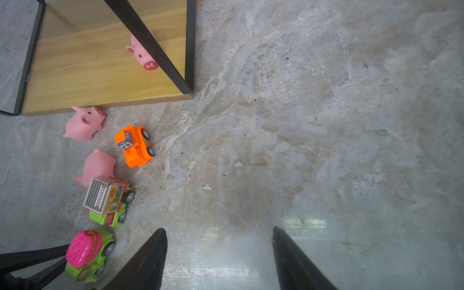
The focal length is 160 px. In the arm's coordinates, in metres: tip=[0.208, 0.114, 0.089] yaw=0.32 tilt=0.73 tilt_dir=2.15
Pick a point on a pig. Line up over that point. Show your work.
Pig: pixel (84, 124)
Where the gripper would land: (235, 214)
Offset right in the image ≈ -0.184 m
Offset up in the image ≈ 0.100 m
Image right, in the arm's axes = (cos(yaw), sin(yaw)) = (cos(0.32), sin(0.32)) = (0.949, 0.315)
Image up, in the arm's axes = (-sin(yaw), cos(yaw)) = (-0.315, 0.949)
Move = offset right · image right + offset up · image up = -0.184 · (0.949, 0.315) + 0.100 · (-0.315, 0.949) = (-0.206, 0.037) m
Goal = tip + move = (0.208, 0.114) + (-0.206, 0.037) = (0.002, 0.151) m
Distance to move = √((-0.206)² + 0.037²) = 0.209 m
Lined up before the move (within 0.02 m)? 0.209 ≥ 0.02, so no
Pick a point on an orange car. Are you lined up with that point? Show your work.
Orange car: pixel (133, 137)
Where the gripper would land: (235, 214)
Offset right in the image ≈ -0.112 m
Offset up in the image ≈ 0.079 m
Image right, in the arm's axes = (cos(yaw), sin(yaw)) = (cos(0.32), sin(0.32)) = (0.949, 0.315)
Image up, in the arm's axes = (-sin(yaw), cos(yaw)) = (-0.315, 0.949)
Move = offset right · image right + offset up · image up = -0.112 · (0.949, 0.315) + 0.079 · (-0.315, 0.949) = (-0.131, 0.040) m
Goal = tip + move = (0.208, 0.114) + (-0.131, 0.040) = (0.077, 0.154) m
Distance to move = √((-0.131)² + 0.040²) = 0.137 m
Lined up (within 0.02 m)? 0.137 ≥ 0.02, so no
